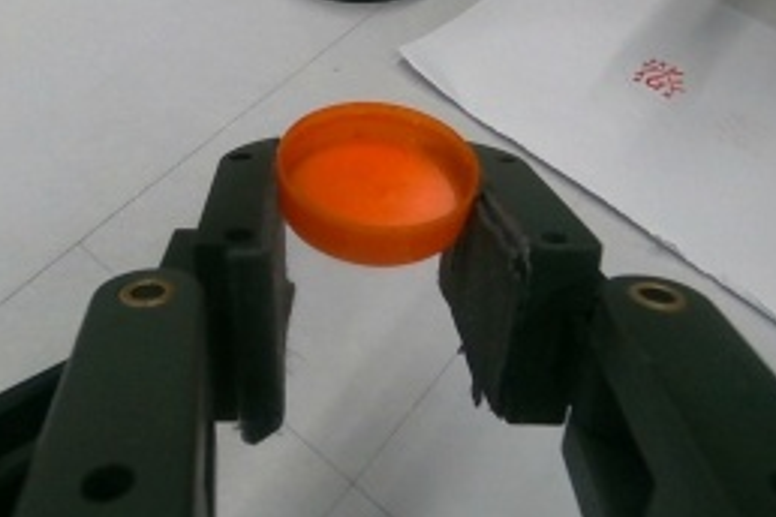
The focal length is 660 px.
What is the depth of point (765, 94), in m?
0.20
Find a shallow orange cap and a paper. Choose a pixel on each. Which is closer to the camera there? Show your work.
Shallow orange cap: pixel (377, 166), depth ≈ 8.4 cm
Paper: pixel (771, 160), depth ≈ 18.6 cm
Comparison: 8.4 < 18.6
Closer to the camera: shallow orange cap
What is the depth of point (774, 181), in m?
0.18
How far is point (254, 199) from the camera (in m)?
0.08
